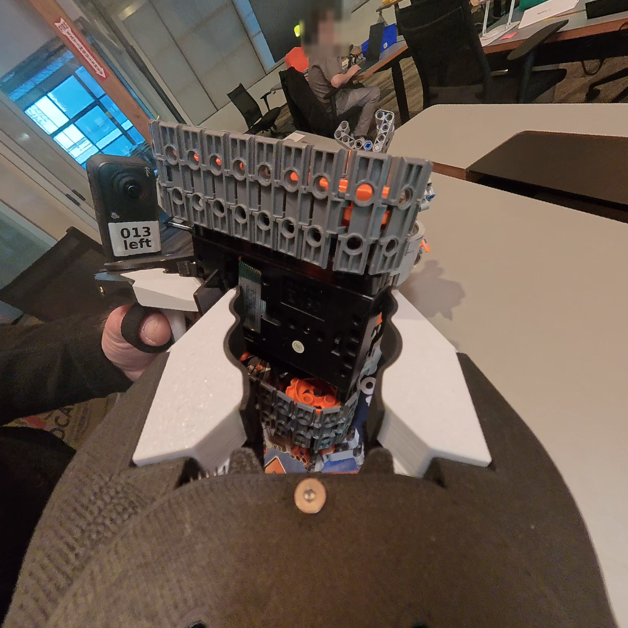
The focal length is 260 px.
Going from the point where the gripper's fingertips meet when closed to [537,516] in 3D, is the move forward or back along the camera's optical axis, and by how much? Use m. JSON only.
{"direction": "back", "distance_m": 0.102}

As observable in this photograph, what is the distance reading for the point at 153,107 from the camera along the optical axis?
4755 mm

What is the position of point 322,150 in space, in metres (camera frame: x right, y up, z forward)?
(0.003, 0.053, 0.086)

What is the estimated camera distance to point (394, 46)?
2.54 m

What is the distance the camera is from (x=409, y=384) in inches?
3.05

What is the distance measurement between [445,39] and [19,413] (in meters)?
1.83

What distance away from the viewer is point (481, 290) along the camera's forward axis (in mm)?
258

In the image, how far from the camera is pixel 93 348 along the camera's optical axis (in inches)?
11.03

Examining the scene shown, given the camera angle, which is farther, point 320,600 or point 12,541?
point 12,541

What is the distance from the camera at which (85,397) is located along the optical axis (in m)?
0.32

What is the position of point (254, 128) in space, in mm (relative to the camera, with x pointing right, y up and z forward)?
(-1026, 3225, 4578)

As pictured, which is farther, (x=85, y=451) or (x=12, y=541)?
(x=12, y=541)

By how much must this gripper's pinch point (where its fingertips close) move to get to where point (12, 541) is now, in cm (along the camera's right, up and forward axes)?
(-26.2, -21.2, 7.6)

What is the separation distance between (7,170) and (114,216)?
3980 mm

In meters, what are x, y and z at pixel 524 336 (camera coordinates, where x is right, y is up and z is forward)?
(0.173, -0.019, 0.216)

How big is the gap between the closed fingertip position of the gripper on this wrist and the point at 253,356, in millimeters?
54

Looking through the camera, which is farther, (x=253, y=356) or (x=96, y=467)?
(x=253, y=356)

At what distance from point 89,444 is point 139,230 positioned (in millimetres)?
227

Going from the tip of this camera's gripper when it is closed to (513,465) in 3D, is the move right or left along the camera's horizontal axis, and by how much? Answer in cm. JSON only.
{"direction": "right", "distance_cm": 4.3}

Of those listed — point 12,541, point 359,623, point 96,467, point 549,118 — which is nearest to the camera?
point 359,623

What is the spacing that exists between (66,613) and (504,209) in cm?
40.8

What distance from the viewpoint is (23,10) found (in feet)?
10.08

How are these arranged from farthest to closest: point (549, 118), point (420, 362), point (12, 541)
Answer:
point (549, 118) → point (12, 541) → point (420, 362)

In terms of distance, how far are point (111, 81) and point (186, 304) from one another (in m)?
4.03

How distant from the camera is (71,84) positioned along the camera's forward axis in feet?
12.56

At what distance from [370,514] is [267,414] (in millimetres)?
122

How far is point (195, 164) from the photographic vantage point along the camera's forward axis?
0.364ft
